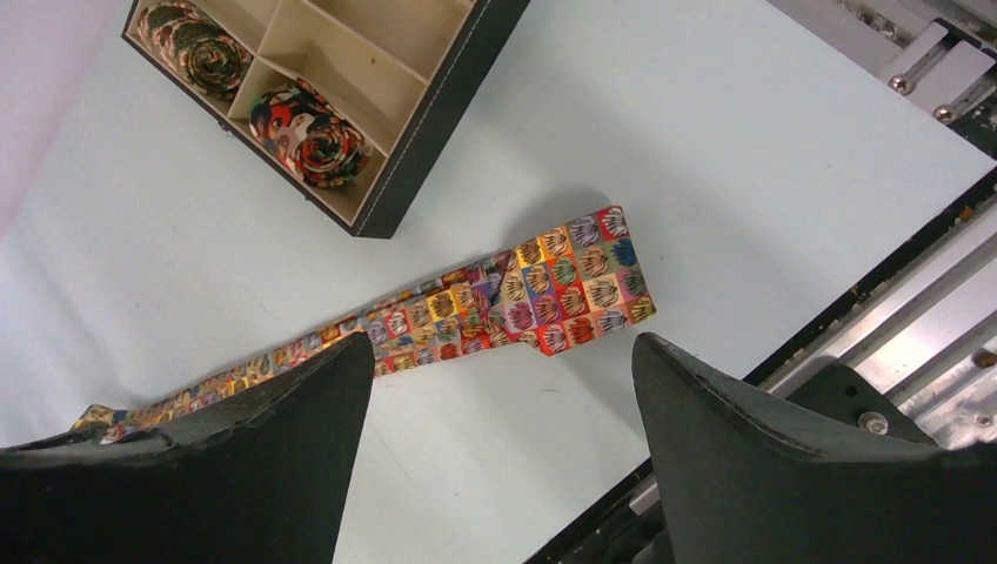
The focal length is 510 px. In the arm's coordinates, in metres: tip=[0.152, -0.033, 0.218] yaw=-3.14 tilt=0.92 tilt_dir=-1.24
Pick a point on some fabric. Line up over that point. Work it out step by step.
Fabric: at (316, 143)
Going straight down, the gripper lands at: (619, 301)
Error right in the image ≈ -0.218 m
Error up in the image ≈ 0.114 m
Image right, in the arm's axes = (cos(yaw), sin(yaw)) = (cos(-3.14), sin(-3.14)) = (-1.000, -0.002)
Image up, in the arm's axes = (-sin(yaw), cos(yaw)) = (0.002, -1.000)
Move = error right · image right + error up · image up = -0.218 · (-1.000, -0.002) + 0.114 · (0.002, -1.000) = (0.218, -0.114) m
Goal = tip + move = (0.152, -0.033) + (0.218, -0.114) = (0.370, -0.147) m
Distance to move = √(0.218² + (-0.114)²) = 0.246 m
Lined up before the move (within 0.02 m)? 0.246 ≥ 0.02, so no
